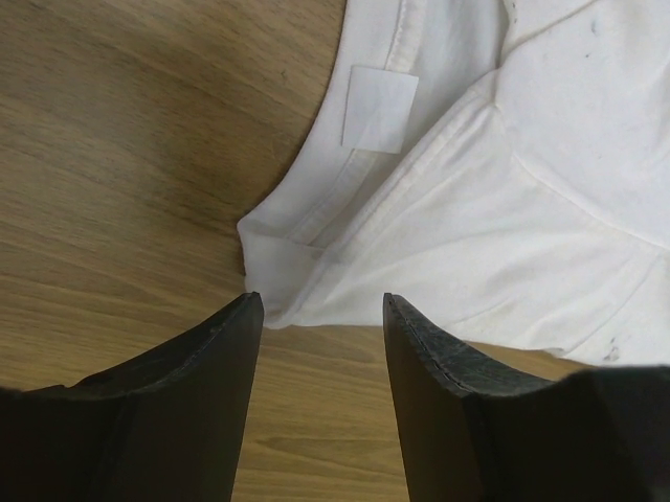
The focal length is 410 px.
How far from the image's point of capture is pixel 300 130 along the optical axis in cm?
16.0

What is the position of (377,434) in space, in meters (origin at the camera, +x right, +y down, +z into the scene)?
(0.025, 0.113, 0.259)

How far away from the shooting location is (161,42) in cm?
13.4

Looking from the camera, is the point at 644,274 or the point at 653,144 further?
the point at 644,274

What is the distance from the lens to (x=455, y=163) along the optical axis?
0.575 ft

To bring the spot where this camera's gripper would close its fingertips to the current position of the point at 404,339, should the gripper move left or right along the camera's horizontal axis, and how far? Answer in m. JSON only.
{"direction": "right", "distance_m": 0.022}

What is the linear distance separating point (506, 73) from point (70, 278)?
0.633 feet

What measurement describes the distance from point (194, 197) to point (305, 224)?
1.81 inches

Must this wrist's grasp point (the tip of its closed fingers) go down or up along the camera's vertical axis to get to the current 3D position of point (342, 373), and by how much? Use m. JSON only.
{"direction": "down", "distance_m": 0.049}

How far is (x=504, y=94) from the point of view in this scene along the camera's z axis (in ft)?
0.55

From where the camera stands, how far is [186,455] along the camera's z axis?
0.07 meters

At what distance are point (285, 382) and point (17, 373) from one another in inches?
4.67

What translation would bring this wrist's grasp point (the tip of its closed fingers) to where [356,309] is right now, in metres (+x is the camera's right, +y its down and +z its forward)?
(0.014, 0.008, 0.039)

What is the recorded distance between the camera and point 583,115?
18.2 cm

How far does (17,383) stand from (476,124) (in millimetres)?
223

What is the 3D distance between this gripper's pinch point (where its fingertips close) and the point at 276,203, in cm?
4.6

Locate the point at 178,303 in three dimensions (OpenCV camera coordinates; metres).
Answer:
(-0.070, 0.021, 0.179)

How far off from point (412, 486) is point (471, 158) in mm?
132

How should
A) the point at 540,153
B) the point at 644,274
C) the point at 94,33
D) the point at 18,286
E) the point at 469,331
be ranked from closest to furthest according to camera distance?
the point at 94,33 → the point at 18,286 → the point at 540,153 → the point at 469,331 → the point at 644,274

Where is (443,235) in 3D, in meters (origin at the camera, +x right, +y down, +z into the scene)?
(0.048, -0.010, 0.188)

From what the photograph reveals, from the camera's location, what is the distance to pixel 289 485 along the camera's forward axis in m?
0.26

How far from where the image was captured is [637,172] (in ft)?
0.66

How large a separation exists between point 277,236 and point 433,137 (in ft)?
0.25

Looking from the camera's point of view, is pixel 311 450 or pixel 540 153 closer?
pixel 540 153

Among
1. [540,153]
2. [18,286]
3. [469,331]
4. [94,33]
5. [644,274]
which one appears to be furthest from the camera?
[644,274]

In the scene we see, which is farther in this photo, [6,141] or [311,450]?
[311,450]

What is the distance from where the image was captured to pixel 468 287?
0.660ft
